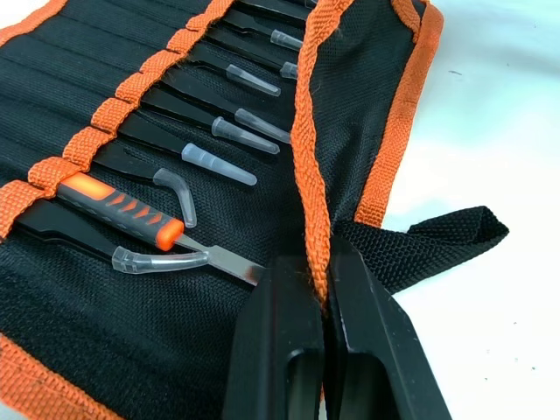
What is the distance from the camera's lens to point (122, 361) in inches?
3.24

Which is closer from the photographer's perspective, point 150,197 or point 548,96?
point 150,197

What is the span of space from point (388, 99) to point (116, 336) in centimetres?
12.3

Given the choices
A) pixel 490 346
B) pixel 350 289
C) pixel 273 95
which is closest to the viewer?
pixel 350 289

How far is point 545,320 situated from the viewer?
0.103m

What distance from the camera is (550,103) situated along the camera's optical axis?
155 millimetres

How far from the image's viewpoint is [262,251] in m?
0.102

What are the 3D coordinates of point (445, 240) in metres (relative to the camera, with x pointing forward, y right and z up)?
(0.100, 0.048, -0.009)

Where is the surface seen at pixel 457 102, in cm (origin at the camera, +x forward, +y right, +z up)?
(15.1, 7.9, 4.7)

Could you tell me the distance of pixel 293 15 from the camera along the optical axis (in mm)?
159

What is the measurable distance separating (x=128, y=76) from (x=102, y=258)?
0.258 feet

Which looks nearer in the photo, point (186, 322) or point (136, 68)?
point (186, 322)

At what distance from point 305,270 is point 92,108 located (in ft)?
0.337

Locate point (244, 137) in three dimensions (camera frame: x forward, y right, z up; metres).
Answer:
(0.122, -0.012, 0.025)

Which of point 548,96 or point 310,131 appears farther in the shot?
point 548,96

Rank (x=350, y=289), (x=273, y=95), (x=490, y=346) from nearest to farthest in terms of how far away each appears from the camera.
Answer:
(x=350, y=289) < (x=490, y=346) < (x=273, y=95)

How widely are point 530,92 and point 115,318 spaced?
0.634ft

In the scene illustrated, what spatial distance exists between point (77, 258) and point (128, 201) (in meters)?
0.021

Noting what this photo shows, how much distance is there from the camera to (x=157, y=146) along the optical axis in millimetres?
117

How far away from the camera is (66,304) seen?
3.46 inches

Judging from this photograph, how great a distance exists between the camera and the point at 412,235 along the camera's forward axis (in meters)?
0.101

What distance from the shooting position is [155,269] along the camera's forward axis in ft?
0.309

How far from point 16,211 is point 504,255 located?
0.152 meters
